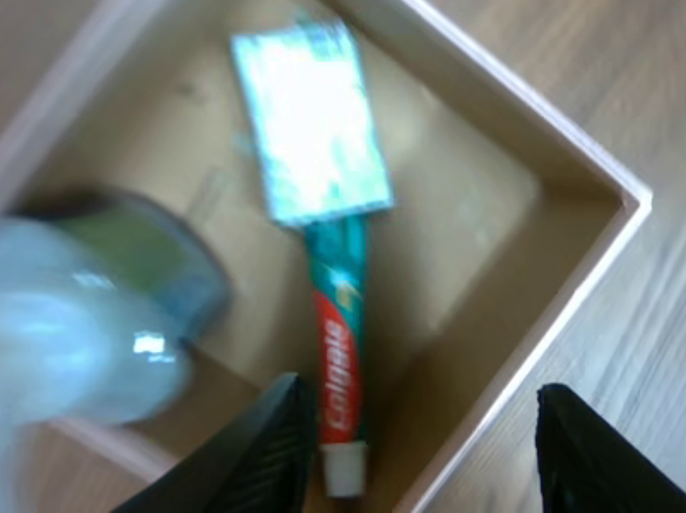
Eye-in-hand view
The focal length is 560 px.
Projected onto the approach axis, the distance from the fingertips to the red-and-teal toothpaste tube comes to 166 millimetres.
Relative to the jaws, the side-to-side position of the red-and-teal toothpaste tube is 41 millimetres to the left.
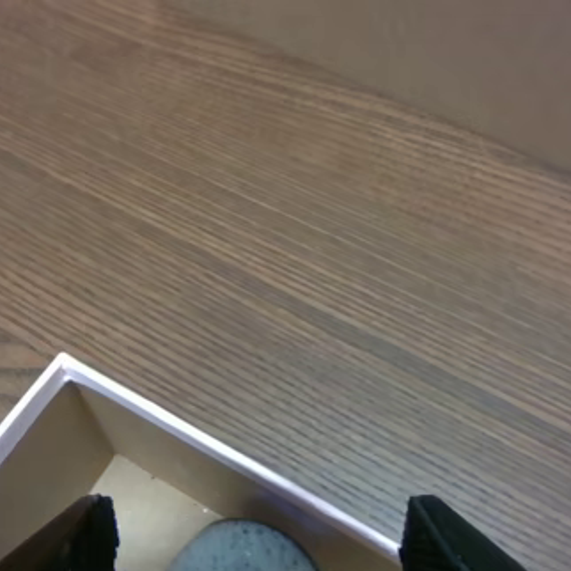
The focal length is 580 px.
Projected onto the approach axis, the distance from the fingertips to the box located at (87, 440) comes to 100 millimetres.
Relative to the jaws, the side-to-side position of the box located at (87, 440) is 60 millimetres to the left.
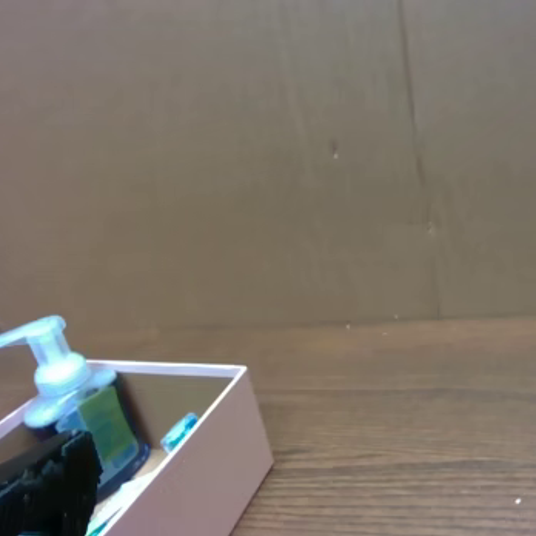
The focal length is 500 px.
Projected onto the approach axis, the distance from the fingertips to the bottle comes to 272 millimetres.
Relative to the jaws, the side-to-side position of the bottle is 218 millimetres to the left.
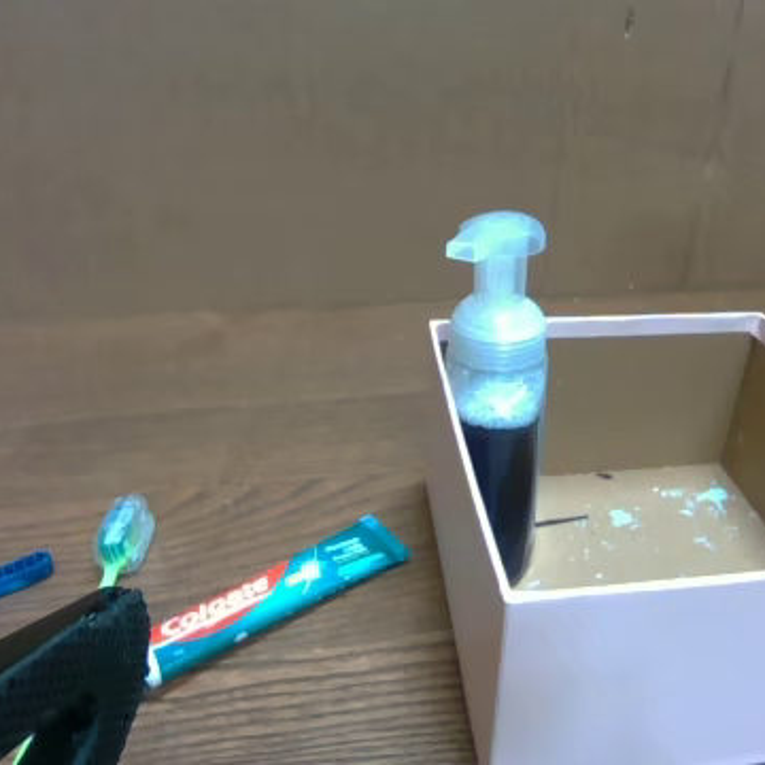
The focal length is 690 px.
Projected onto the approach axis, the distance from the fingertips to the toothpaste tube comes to 195 millimetres.
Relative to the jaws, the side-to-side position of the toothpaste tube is 51 millimetres to the left.
